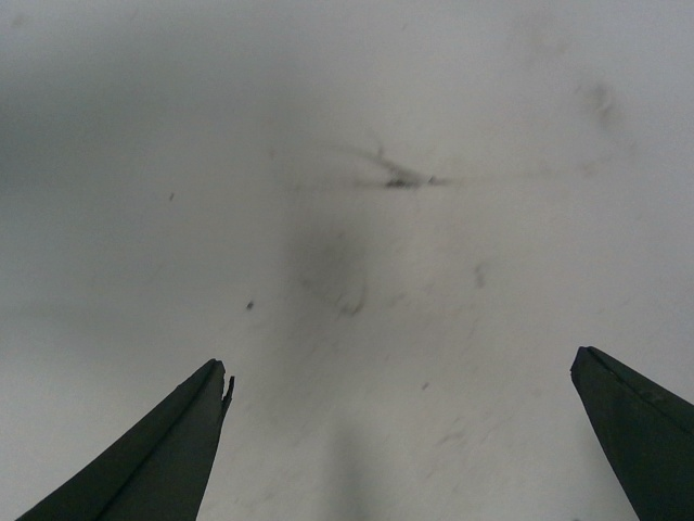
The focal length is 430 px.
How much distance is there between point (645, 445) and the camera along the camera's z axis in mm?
79

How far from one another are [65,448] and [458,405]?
0.454 ft

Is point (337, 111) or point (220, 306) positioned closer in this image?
point (220, 306)

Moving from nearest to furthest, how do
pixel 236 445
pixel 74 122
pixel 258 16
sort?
pixel 236 445 → pixel 74 122 → pixel 258 16

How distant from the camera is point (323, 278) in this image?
0.588 ft

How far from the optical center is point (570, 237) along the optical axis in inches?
7.74

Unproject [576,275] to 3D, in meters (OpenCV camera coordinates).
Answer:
(0.101, 0.004, 0.189)

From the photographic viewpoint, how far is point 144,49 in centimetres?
22.6

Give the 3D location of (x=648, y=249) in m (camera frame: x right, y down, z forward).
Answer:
(0.139, -0.008, 0.197)

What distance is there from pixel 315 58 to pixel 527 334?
0.582ft

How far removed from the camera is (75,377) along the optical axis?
0.506ft

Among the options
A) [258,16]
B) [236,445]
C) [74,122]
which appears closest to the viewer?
[236,445]

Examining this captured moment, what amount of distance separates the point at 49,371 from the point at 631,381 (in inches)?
7.03

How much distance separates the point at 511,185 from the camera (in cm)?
20.7

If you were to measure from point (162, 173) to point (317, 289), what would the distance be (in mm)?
89

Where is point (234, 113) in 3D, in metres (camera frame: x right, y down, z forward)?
(-0.055, -0.075, 0.211)

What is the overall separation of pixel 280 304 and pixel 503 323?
91 millimetres

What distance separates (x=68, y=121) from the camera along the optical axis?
0.203 metres

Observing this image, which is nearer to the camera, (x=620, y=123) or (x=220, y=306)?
(x=220, y=306)

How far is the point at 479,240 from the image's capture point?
19.3cm

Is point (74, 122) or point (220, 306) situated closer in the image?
point (220, 306)

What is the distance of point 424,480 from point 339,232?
0.335 feet

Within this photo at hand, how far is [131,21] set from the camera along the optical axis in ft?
0.769
